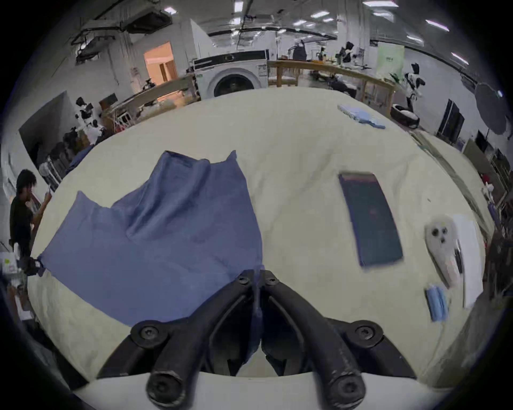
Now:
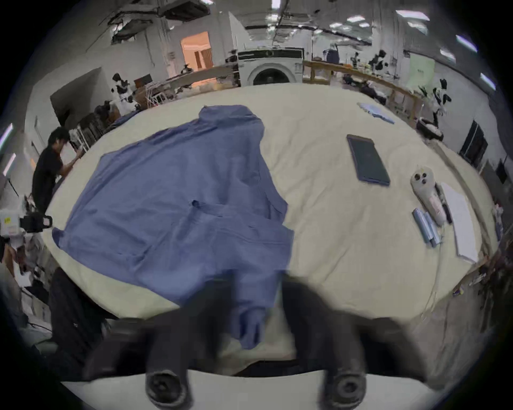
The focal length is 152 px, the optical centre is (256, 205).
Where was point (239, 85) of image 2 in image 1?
[199, 97]
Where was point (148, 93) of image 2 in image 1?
[114, 114]
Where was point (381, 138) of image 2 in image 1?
[382, 165]
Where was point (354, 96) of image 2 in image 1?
[332, 97]
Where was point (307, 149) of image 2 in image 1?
[282, 226]
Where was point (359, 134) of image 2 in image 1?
[356, 168]
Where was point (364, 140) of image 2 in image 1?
[365, 180]
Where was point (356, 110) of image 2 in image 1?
[340, 118]
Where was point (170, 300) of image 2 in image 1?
out of view
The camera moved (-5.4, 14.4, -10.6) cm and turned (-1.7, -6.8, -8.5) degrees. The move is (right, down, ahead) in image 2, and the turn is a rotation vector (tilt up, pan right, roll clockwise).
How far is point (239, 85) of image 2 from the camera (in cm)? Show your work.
Match in image 1: (199, 97)
Lens distortion: too large to triangulate
Depth ≈ 136.5 cm
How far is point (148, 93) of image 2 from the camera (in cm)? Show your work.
Match in image 1: (114, 114)
Lens distortion: too large to triangulate
Depth ≈ 283.3 cm
